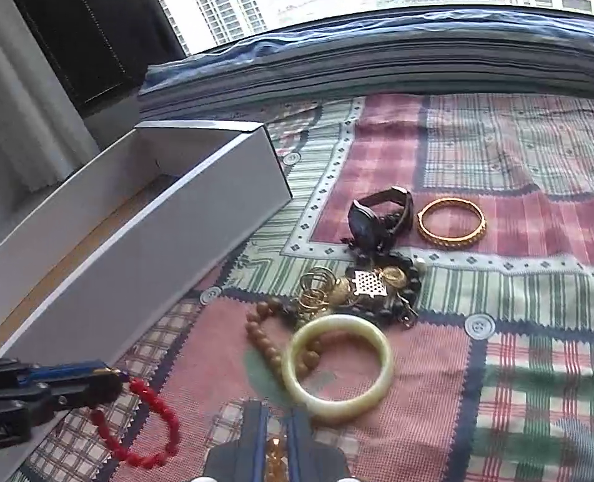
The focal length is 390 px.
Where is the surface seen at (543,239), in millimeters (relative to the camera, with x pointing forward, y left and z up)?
(284, -214, 11)

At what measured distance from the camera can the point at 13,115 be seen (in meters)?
0.787

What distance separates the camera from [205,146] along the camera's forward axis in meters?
0.462

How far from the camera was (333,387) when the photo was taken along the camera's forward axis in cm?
25.1

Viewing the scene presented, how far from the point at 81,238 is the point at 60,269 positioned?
0.064 metres

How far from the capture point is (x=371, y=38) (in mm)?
550

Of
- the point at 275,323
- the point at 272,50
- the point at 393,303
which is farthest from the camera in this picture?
the point at 272,50

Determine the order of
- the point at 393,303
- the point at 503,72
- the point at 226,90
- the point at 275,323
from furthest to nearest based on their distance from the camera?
the point at 226,90
the point at 503,72
the point at 275,323
the point at 393,303

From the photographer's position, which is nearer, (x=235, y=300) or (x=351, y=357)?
(x=351, y=357)

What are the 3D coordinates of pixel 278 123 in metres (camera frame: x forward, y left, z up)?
(0.628, 0.029, 0.201)

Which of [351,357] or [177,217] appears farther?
[177,217]

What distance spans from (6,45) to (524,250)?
1.136 meters

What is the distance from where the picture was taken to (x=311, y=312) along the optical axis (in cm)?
29.4

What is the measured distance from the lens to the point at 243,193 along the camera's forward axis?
392 millimetres

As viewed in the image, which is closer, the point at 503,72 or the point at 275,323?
the point at 275,323

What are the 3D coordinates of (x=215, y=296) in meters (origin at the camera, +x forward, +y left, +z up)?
(0.358, 0.078, -0.052)

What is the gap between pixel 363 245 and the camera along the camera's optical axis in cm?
34.5

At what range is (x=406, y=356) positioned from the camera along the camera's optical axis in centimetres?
25.2

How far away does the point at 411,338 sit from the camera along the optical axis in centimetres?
26.1

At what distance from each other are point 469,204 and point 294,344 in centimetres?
21.7

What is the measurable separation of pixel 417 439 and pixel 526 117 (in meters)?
0.454

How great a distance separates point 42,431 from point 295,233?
1.079 feet

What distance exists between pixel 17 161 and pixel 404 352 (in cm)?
117.9
